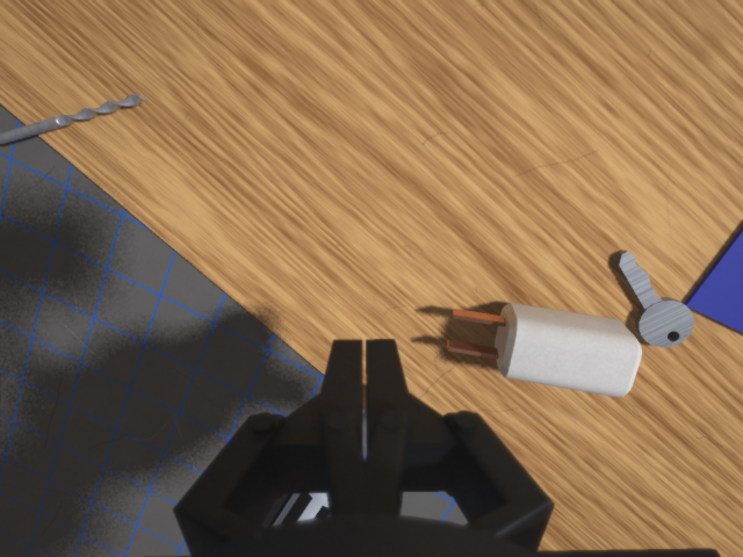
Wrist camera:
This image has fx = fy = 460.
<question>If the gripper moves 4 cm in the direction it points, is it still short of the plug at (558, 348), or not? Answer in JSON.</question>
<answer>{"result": false}</answer>
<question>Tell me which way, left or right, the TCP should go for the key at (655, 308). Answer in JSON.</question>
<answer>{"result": "right"}</answer>
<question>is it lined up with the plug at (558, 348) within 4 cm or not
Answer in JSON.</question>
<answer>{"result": false}</answer>
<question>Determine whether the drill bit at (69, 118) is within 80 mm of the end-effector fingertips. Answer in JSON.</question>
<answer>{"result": false}</answer>
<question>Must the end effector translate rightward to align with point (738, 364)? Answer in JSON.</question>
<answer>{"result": true}</answer>
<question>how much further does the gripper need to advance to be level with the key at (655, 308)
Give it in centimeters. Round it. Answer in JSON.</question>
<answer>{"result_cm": 4}</answer>
